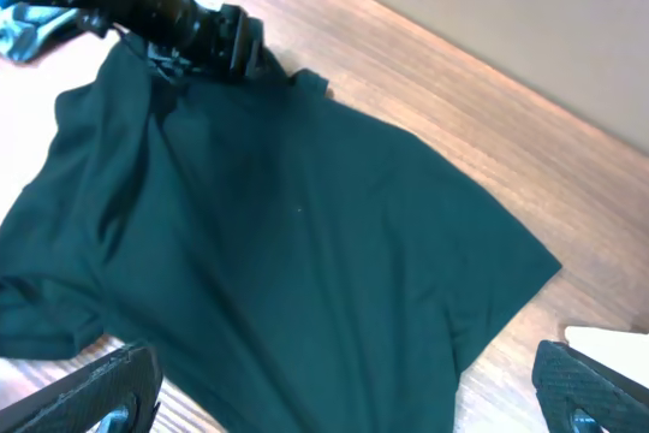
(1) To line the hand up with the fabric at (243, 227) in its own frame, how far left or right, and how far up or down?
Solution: 12.6 centimetres to the left; 12.0 centimetres down.
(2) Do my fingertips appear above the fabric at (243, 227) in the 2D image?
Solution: No.
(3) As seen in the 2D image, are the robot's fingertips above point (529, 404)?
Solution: Yes.
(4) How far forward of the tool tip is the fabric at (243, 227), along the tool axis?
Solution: 31.4 centimetres.
